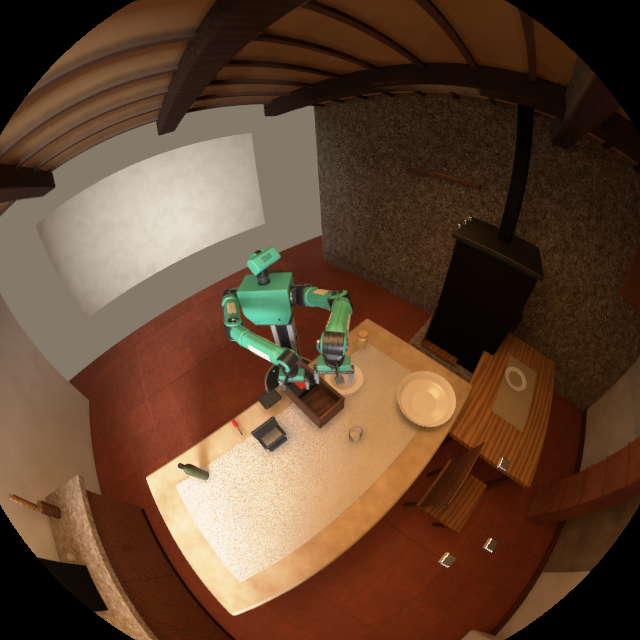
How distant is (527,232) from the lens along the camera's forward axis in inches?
59.92

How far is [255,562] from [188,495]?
548 mm

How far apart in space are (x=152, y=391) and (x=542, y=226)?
16.697ft

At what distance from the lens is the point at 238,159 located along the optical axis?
488.3 cm

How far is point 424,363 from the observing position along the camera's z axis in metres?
1.495

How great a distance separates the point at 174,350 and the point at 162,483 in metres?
2.377

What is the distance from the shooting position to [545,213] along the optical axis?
1.241 meters

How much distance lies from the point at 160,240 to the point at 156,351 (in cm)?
356.6

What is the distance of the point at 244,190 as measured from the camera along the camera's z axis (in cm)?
557.7

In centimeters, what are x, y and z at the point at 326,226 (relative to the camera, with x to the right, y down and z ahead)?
(12.3, -177.0, 396.4)

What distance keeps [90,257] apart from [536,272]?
7.672 m

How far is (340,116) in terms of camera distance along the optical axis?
7.657 feet

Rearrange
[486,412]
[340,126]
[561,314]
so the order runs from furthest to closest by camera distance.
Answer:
[340,126], [561,314], [486,412]

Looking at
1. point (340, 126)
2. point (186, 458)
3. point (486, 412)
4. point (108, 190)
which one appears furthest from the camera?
point (108, 190)

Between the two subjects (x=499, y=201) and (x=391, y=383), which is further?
(x=499, y=201)

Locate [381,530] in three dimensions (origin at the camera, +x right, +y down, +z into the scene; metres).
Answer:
(0.518, 1.772, 1.226)

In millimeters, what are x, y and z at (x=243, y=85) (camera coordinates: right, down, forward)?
(-751, -2301, 1209)

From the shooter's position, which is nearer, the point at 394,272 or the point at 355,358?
the point at 355,358

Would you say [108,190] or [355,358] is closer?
[355,358]

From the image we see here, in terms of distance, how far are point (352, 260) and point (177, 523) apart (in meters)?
4.203

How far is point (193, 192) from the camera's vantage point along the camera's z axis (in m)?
4.588

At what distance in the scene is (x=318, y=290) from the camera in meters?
1.160

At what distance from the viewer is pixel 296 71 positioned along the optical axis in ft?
3.533
